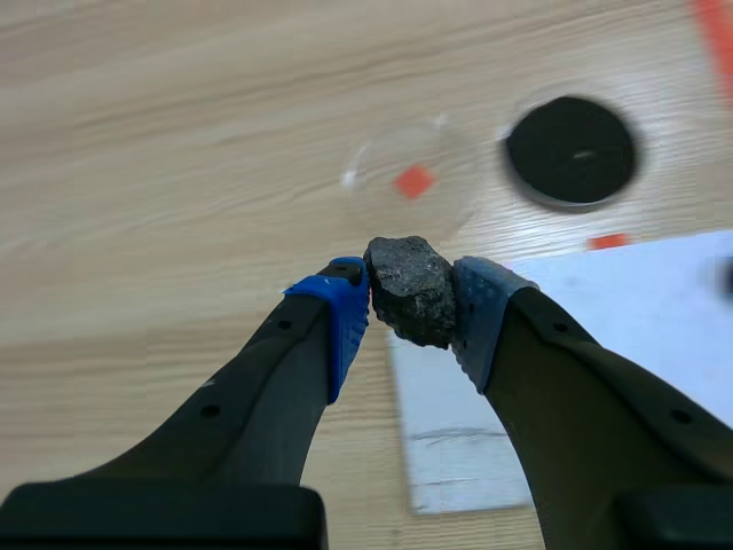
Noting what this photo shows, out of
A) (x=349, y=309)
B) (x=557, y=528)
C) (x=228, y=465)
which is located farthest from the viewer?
(x=349, y=309)

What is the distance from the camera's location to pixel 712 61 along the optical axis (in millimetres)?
280

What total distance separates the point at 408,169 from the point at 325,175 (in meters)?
0.056

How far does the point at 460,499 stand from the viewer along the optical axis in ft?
0.727

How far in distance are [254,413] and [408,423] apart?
0.574 feet

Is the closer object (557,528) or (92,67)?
(557,528)

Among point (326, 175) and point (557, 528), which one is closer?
point (557, 528)

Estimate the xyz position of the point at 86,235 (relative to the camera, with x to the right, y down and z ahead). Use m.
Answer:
(-0.211, -0.035, 0.331)

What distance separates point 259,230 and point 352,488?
0.563 ft

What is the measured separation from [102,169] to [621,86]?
0.377m

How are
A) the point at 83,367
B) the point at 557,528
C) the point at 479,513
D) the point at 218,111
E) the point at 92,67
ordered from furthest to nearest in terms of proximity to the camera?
the point at 92,67, the point at 218,111, the point at 83,367, the point at 479,513, the point at 557,528

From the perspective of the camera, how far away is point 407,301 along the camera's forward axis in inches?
4.70

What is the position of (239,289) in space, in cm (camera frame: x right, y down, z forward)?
(-8.5, 0.4, 29.3)

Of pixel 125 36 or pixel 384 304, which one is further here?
pixel 125 36

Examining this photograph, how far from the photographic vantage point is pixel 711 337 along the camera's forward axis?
23.3cm

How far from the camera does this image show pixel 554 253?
262 millimetres

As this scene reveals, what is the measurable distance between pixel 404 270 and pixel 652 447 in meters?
0.070

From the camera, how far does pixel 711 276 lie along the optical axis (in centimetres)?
24.2

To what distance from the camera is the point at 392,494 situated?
0.239m

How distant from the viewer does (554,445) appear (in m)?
0.091

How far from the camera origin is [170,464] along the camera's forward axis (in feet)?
0.207

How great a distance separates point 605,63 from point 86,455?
41.7 centimetres

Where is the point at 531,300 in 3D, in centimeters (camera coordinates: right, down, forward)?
(3.6, 0.4, 10.1)
